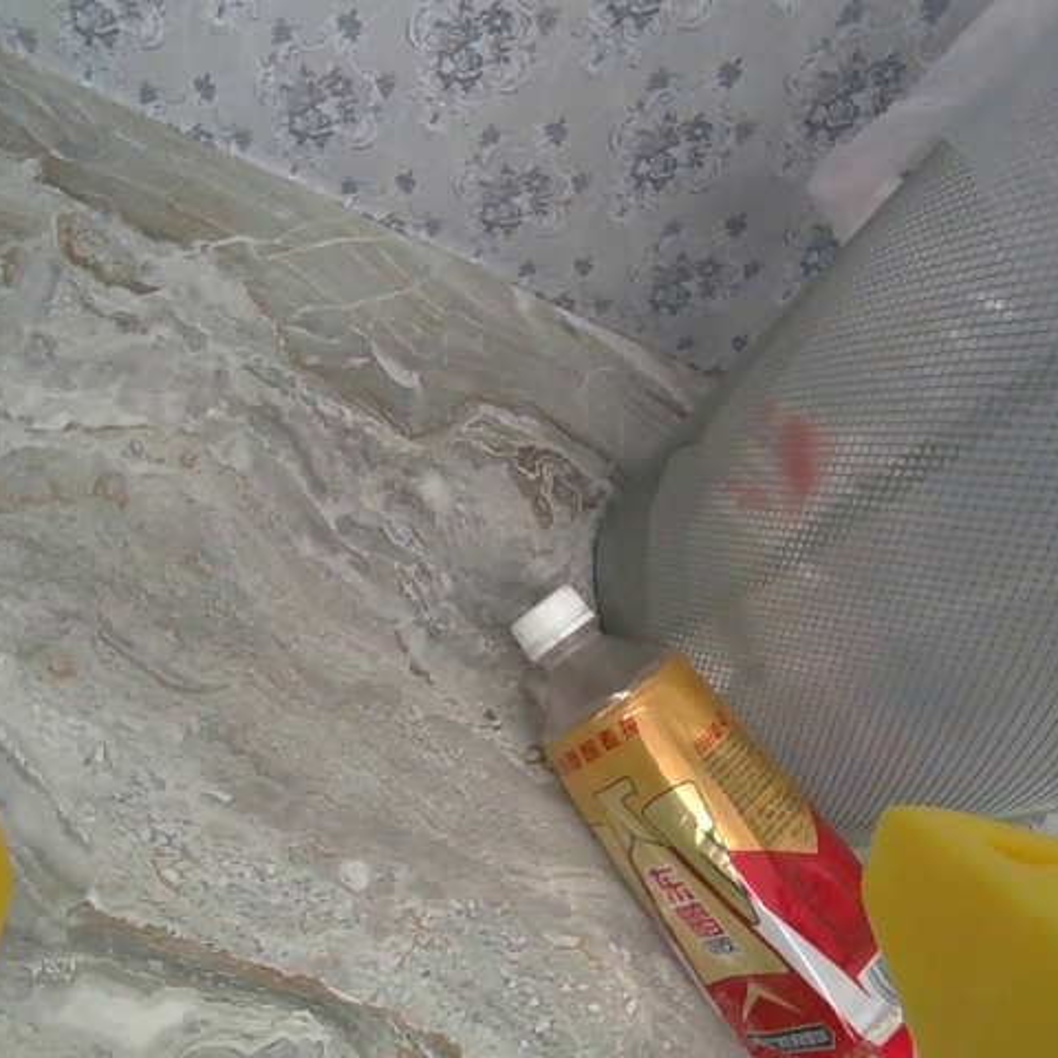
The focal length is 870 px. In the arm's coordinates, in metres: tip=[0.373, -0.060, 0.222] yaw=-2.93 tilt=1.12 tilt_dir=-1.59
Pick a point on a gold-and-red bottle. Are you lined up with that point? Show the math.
Gold-and-red bottle: pixel (699, 838)
Where the gripper would land if it went straight down: (134, 1030)
Gap right in the picture ≈ 0.167 m
Gap up in the picture ≈ 0.059 m
Picture right, in the arm's axes = (cos(yaw), sin(yaw)) = (cos(-2.93), sin(-2.93)) = (-0.978, -0.210)
Picture up, in the arm's axes = (-sin(yaw), cos(yaw)) = (0.210, -0.978)
Move = gap right × picture right + gap up × picture up = 0.167 × (-0.978, -0.210) + 0.059 × (0.210, -0.978) = (-0.151, -0.093) m
New position = tip + move = (0.373, -0.060) + (-0.151, -0.093) = (0.222, -0.153) m
Length of the move = √((-0.151)² + (-0.093)²) = 0.177 m
Lined up (within 0.02 m)? 0.177 ≥ 0.02, so no
